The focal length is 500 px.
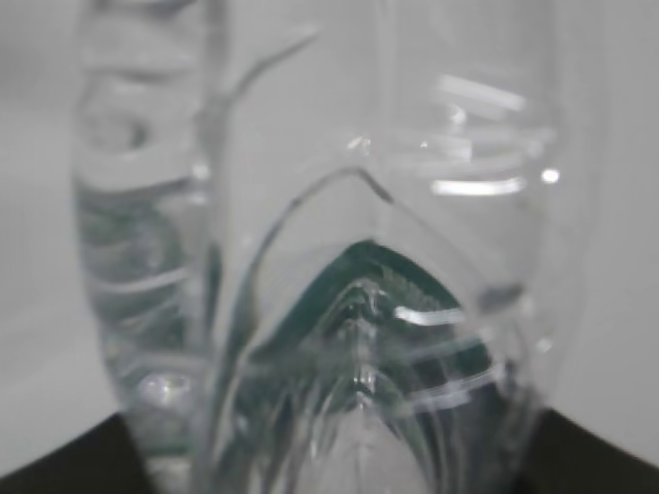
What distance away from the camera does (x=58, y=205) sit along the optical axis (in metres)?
0.219

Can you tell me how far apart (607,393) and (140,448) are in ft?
1.048

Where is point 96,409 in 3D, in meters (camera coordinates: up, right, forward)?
(-0.094, -0.122, 0.264)

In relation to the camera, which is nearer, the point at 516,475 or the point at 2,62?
the point at 516,475

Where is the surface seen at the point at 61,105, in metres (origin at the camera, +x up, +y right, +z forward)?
(0.051, -0.113, 0.213)

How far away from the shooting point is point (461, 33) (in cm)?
32.5

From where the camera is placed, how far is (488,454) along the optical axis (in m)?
0.071

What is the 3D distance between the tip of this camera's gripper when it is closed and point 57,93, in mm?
164

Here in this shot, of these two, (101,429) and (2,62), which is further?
(2,62)

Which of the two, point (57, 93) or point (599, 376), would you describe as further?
point (599, 376)

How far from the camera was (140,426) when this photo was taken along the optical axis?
0.075 m

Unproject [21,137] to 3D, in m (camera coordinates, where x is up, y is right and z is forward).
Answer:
(0.035, -0.120, 0.197)

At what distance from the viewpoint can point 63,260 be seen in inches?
8.94

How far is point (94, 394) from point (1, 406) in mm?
56

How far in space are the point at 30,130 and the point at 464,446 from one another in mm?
198

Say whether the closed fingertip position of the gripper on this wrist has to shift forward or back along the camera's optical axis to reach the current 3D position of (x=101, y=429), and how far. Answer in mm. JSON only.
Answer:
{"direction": "back", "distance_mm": 48}

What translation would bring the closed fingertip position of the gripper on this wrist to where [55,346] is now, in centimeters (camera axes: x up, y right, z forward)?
(-2.8, -12.4, 11.0)

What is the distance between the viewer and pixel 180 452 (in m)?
0.074

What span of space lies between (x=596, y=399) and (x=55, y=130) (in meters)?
0.329

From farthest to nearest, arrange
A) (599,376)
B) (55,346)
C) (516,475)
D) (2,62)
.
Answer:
1. (599,376)
2. (55,346)
3. (2,62)
4. (516,475)

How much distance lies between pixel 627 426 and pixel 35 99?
0.360 m

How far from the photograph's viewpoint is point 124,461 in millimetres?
65

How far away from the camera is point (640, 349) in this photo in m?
0.317

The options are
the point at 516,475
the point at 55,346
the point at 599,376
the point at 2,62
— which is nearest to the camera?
the point at 516,475

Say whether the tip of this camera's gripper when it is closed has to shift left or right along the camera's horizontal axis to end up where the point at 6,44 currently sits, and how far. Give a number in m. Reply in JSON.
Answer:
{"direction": "left", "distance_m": 0.117}

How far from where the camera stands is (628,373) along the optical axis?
0.314m
